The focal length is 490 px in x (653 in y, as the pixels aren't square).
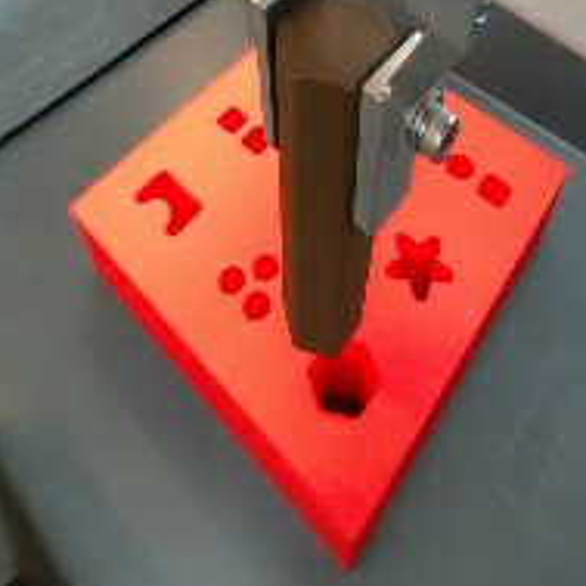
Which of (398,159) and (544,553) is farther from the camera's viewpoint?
(544,553)

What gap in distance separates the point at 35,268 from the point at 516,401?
331 millimetres

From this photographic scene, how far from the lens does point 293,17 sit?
0.127 meters

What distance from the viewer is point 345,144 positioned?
0.408 feet

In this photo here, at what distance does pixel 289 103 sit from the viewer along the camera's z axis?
12.2cm

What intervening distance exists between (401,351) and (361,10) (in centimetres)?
15.4

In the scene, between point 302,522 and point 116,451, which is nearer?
point 302,522

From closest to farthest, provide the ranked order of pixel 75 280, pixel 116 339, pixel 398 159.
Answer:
pixel 398 159 < pixel 116 339 < pixel 75 280

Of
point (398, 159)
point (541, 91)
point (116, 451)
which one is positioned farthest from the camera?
point (541, 91)

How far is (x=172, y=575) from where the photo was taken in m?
0.259

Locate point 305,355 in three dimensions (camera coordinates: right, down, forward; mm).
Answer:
(7, 24, 255)

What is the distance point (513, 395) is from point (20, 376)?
0.309 meters

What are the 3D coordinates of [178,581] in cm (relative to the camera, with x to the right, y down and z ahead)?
(-5.9, 11.2, 25.7)

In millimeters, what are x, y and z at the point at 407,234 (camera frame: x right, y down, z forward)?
(69, -27, 287)

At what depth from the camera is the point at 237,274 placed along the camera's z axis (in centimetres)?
28.3

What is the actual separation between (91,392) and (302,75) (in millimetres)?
245

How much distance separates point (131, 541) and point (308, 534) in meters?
0.095

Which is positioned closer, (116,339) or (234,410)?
(234,410)

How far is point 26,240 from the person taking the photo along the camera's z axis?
0.363 metres

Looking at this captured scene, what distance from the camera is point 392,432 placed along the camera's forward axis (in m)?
0.235

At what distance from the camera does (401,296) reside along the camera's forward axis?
269mm

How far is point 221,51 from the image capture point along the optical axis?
1.499 feet

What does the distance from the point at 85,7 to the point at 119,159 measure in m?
0.133
